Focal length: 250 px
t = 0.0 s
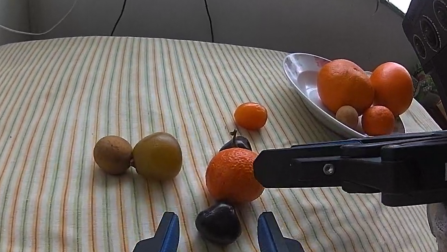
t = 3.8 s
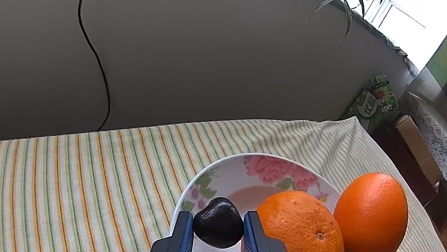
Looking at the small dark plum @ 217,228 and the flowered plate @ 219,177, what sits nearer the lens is the small dark plum.
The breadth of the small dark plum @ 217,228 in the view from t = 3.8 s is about 2.3 cm.
